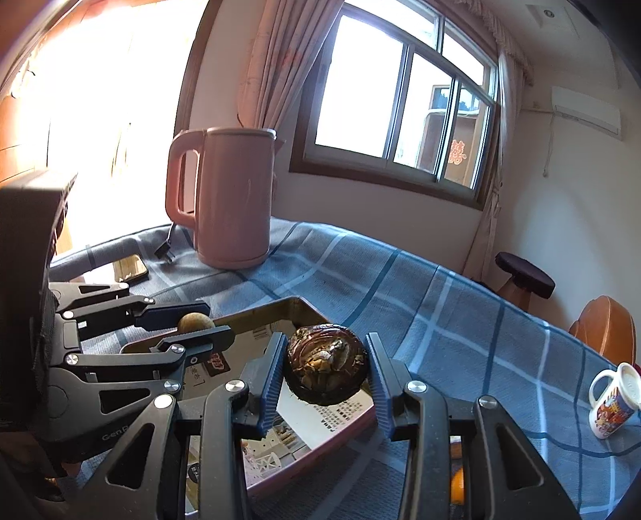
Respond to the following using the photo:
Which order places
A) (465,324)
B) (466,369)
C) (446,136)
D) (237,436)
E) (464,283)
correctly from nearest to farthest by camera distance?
(237,436)
(466,369)
(465,324)
(464,283)
(446,136)

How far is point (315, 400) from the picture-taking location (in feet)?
0.305

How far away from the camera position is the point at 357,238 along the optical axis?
440 mm

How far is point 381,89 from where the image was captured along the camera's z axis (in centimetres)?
109.3

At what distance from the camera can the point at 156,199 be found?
0.885 m

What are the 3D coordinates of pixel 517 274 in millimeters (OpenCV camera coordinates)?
(1462, -11, 1436)

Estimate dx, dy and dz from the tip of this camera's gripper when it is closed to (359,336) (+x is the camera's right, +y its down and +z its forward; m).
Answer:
(0.044, 0.039, 0.168)

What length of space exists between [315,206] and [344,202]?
167mm

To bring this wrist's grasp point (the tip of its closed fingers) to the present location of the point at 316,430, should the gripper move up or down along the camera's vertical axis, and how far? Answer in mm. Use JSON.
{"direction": "down", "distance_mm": 92}

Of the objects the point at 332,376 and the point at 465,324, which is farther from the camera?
the point at 465,324

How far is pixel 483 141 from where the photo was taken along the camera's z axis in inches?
62.45

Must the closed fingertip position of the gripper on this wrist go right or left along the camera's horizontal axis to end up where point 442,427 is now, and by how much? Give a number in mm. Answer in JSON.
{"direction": "right", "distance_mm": 33}

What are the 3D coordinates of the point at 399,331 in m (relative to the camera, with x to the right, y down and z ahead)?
(0.098, 0.072, 0.303)

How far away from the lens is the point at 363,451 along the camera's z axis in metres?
0.161

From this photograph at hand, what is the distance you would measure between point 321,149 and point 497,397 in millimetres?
1214

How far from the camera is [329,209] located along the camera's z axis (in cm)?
125.5

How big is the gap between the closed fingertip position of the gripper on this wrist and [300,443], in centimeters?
10.4

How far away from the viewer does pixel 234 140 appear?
298 millimetres

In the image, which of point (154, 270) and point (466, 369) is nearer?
point (466, 369)

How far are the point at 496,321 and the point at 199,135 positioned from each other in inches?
21.05

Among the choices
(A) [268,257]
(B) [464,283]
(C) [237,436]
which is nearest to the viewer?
(C) [237,436]

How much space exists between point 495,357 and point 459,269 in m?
2.170

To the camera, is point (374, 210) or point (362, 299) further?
point (374, 210)

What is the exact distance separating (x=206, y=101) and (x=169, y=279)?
87.3 centimetres

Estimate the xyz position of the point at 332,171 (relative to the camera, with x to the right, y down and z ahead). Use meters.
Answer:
(0.044, -0.522, 1.154)

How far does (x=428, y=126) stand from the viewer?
4.455 feet

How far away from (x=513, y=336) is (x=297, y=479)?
0.346 meters
